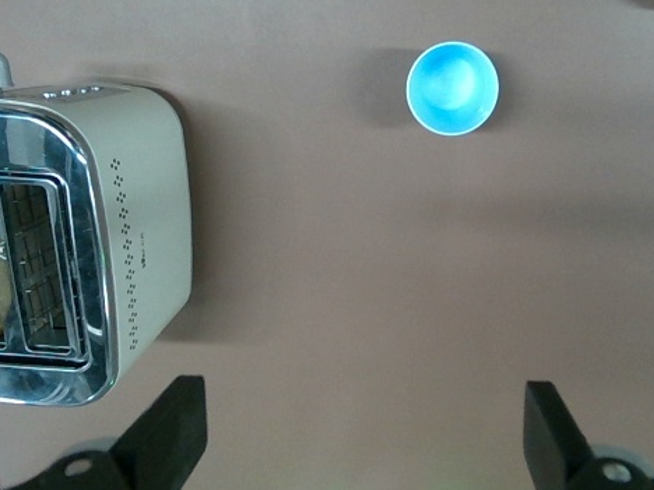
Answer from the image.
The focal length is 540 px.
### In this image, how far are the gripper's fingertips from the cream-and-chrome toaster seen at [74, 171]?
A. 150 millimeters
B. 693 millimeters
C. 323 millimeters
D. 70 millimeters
C.

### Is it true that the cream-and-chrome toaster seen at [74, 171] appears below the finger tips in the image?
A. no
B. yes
A.

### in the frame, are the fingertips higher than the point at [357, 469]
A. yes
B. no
A.

